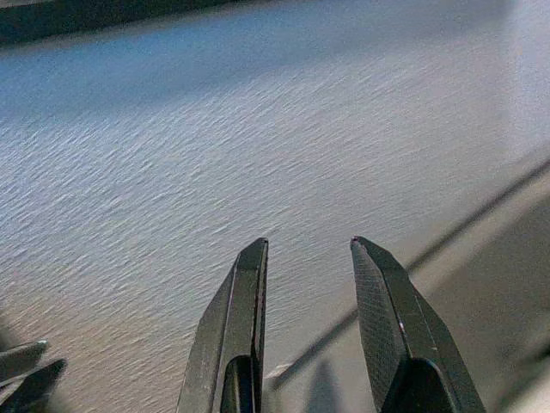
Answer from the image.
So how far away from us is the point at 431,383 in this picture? 0.064 m
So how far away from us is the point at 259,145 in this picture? 0.275 m
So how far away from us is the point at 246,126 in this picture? 0.265 m
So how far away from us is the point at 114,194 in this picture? 0.231 m
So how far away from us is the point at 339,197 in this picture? 0.322 m
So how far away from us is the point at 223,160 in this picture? 0.262 m
